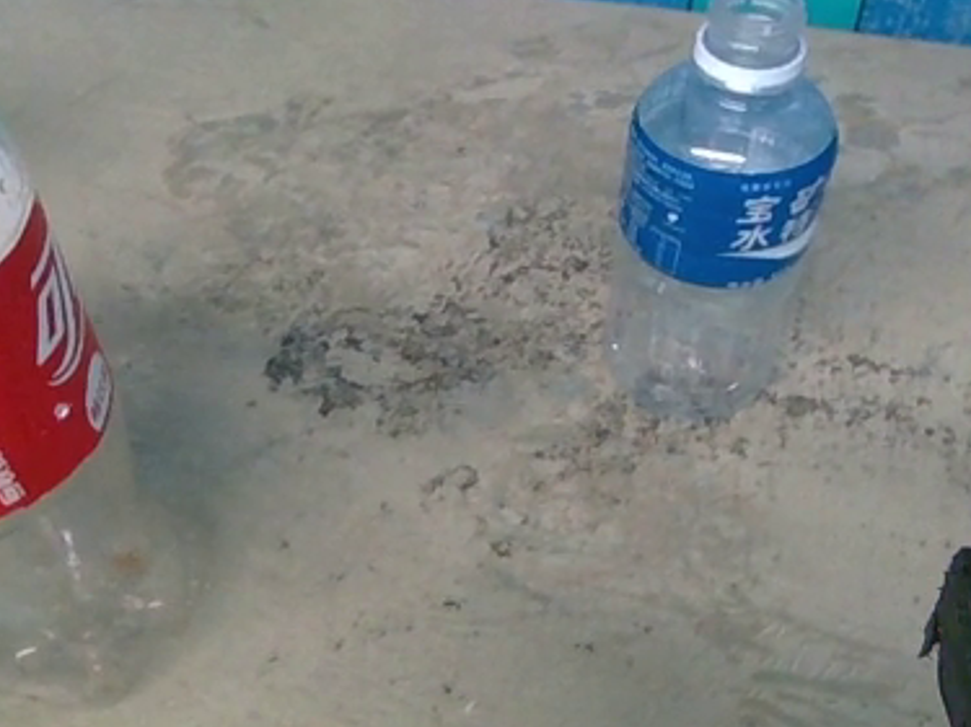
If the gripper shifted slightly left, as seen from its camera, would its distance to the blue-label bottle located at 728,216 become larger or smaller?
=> larger
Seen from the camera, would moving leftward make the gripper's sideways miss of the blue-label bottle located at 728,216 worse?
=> yes
